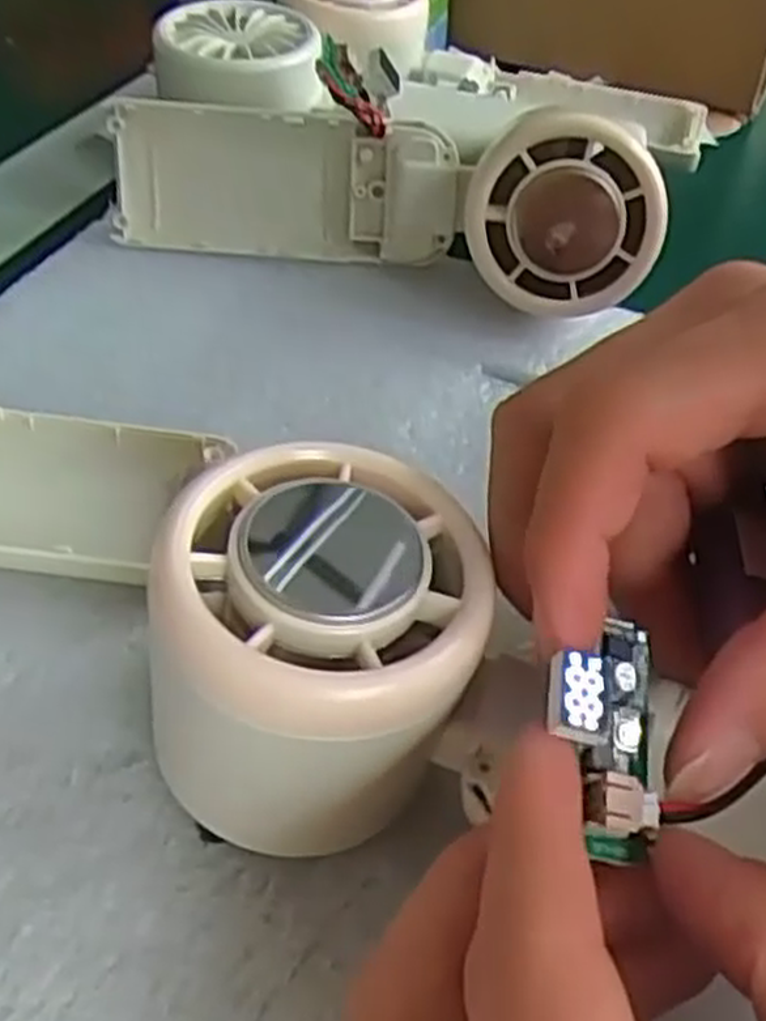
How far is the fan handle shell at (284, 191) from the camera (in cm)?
30.7
